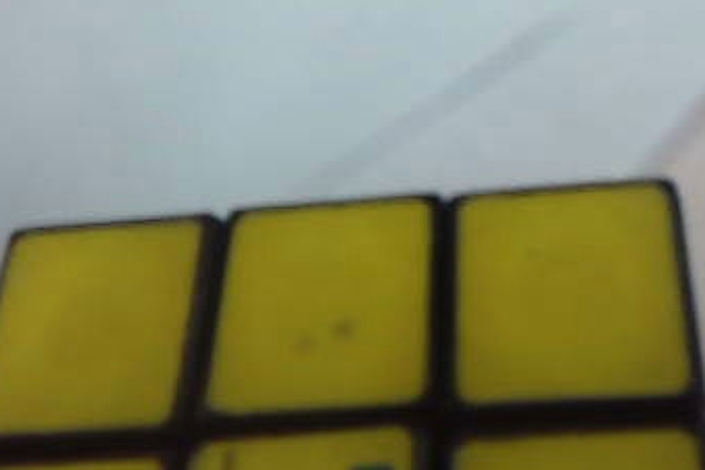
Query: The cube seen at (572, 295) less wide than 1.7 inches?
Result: yes
